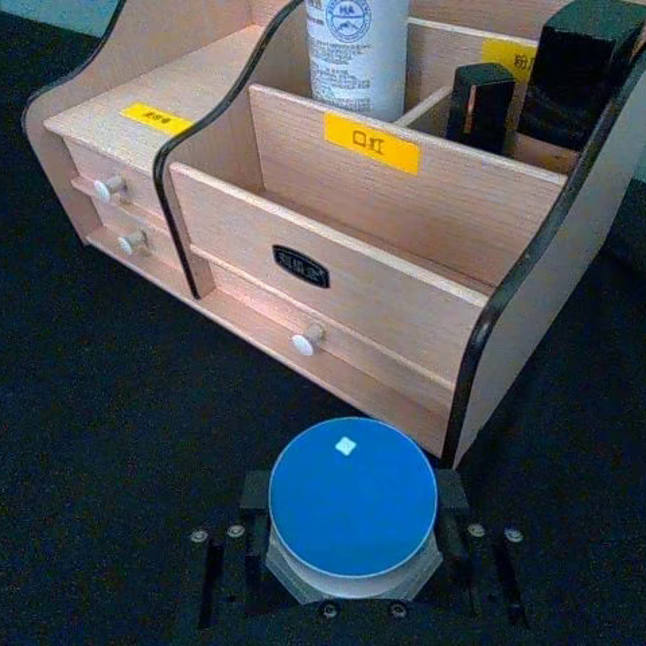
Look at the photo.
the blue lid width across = 5 cm
